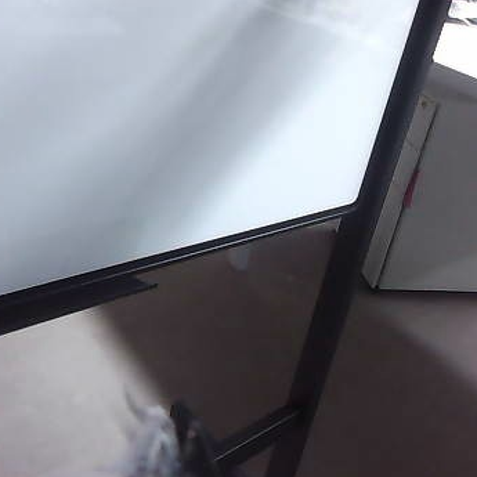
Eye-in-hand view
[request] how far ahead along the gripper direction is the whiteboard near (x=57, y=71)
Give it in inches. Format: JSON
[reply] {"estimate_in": 13.3}
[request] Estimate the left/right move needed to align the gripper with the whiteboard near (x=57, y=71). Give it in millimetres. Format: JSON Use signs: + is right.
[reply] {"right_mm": -113}
